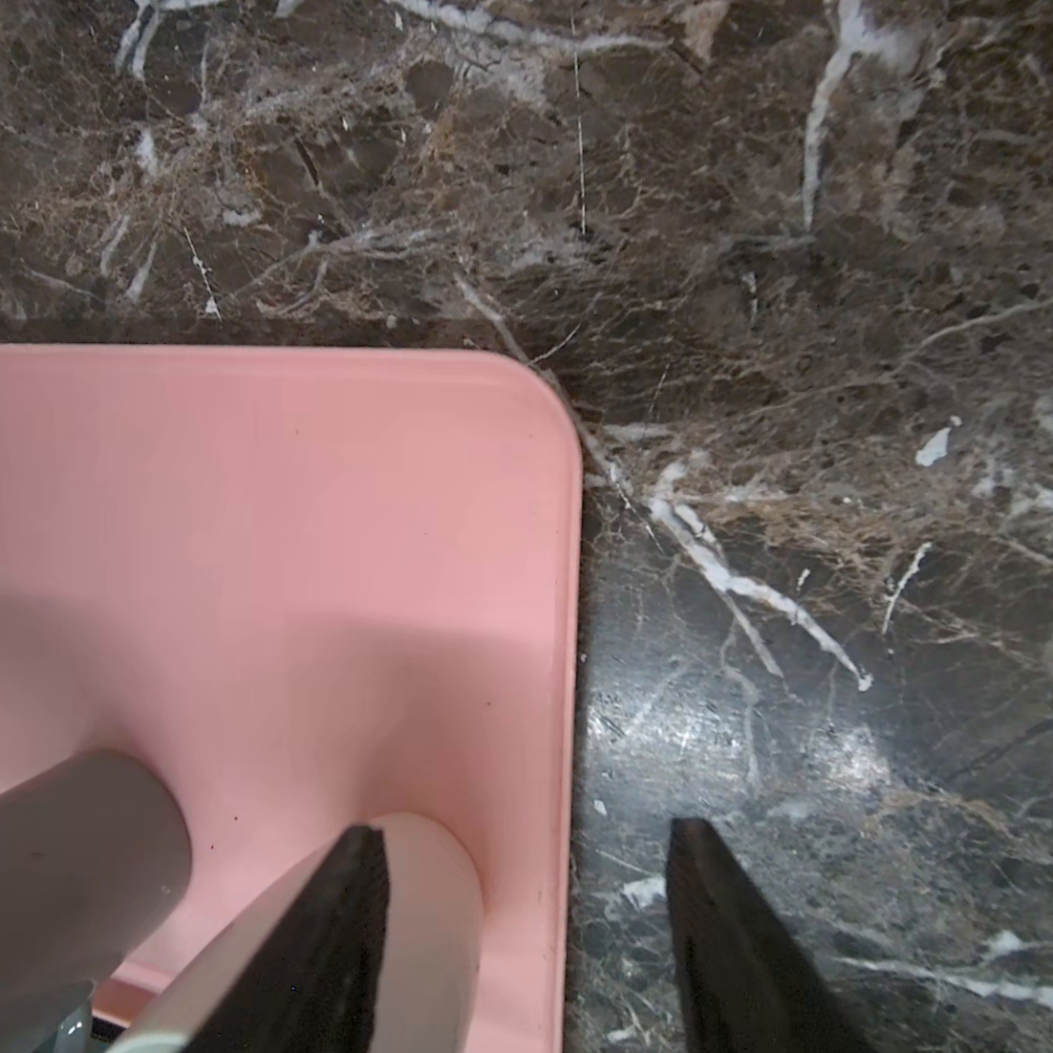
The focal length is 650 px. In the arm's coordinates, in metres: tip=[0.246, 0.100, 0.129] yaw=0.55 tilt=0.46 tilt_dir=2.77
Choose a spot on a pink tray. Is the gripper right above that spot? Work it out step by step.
Pink tray: at (225, 561)
Going straight down, the gripper lands at: (629, 617)
Error right in the picture ≈ -0.154 m
Error up in the picture ≈ 0.010 m
Picture right, in the arm's axes = (cos(yaw), sin(yaw)) = (cos(0.55), sin(0.55)) = (0.853, 0.523)
Picture up, in the arm's axes = (-sin(yaw), cos(yaw)) = (-0.523, 0.853)
Move = error right × picture right + error up × picture up = -0.154 × (0.853, 0.523) + 0.010 × (-0.523, 0.853) = (-0.137, -0.072) m
Goal = tip + move = (0.246, 0.100) + (-0.137, -0.072) = (0.109, 0.028) m
Distance to move = √((-0.137)² + (-0.072)²) = 0.155 m
Lined up (within 0.02 m)? 0.155 ≥ 0.02, so no
